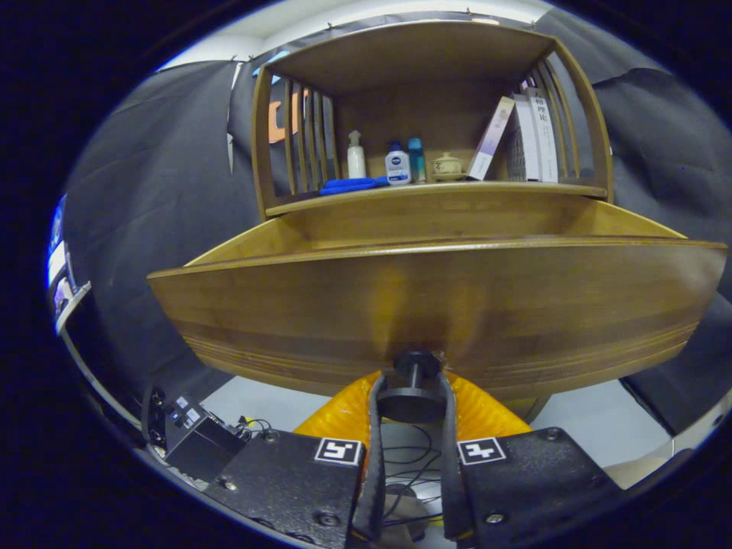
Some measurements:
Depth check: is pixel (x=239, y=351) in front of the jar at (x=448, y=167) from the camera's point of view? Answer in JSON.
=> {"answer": true}
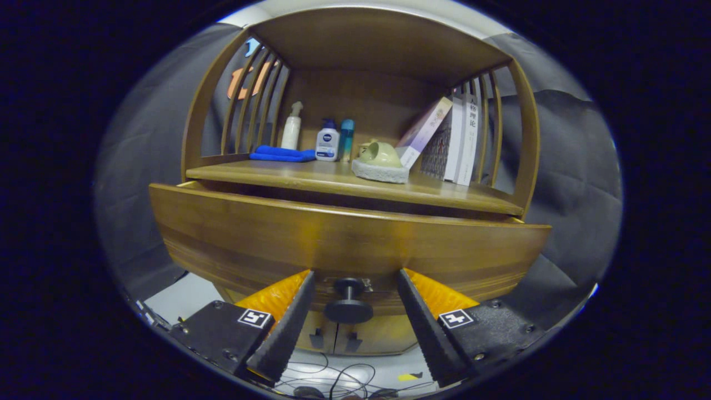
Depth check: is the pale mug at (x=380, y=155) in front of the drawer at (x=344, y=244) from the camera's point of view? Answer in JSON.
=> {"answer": false}
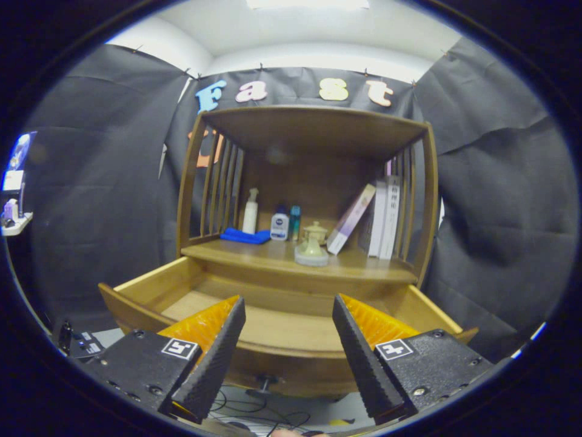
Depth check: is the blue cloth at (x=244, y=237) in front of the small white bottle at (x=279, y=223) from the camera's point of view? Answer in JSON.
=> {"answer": true}
